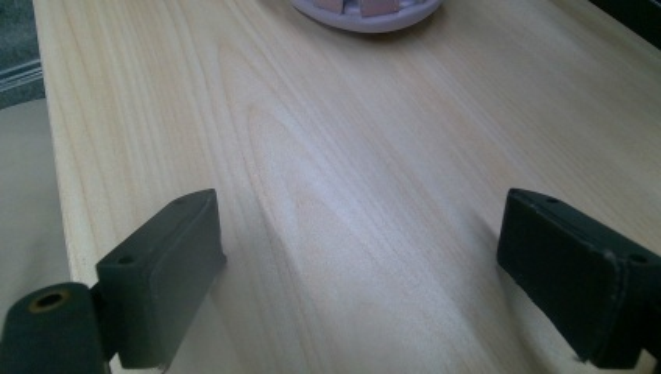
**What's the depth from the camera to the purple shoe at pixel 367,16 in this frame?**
Maybe 13.8 centimeters.

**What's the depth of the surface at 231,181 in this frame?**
Maybe 11.4 centimeters.

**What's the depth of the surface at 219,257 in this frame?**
Maybe 9.8 centimeters.

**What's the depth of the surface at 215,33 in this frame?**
Maybe 15.0 centimeters.

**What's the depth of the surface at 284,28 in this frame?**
Maybe 15.1 centimeters.

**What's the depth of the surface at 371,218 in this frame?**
Maybe 10.7 centimeters.

